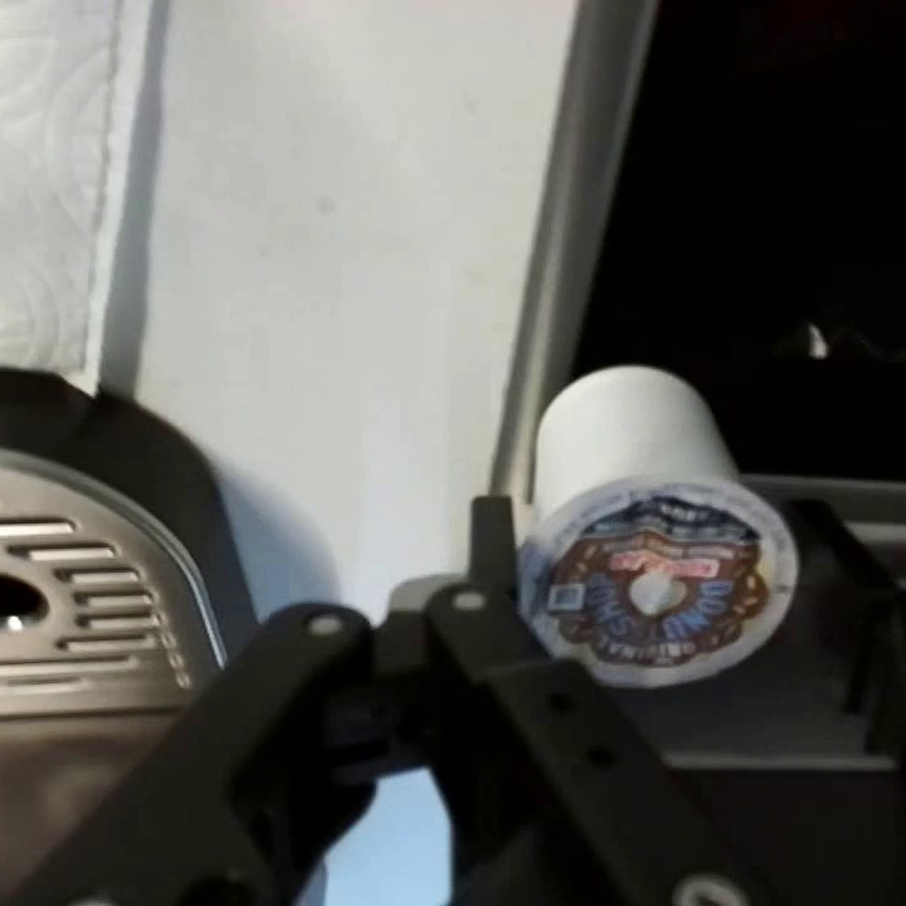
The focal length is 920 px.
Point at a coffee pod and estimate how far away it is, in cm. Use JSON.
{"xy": [657, 551], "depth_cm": 15.6}
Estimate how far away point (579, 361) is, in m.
0.272
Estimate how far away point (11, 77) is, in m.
0.207
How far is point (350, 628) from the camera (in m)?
0.117
